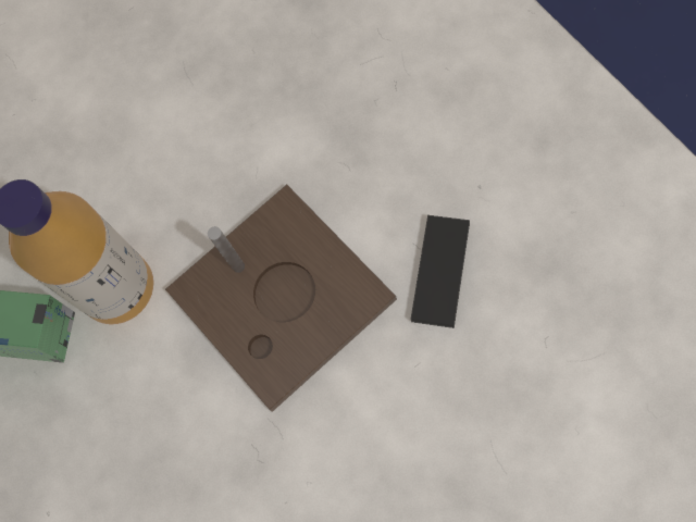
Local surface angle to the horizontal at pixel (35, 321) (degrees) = 1
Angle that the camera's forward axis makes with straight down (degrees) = 20
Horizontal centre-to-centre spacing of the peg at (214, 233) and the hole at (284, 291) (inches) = 1.5
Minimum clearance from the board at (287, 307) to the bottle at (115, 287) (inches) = 0.5
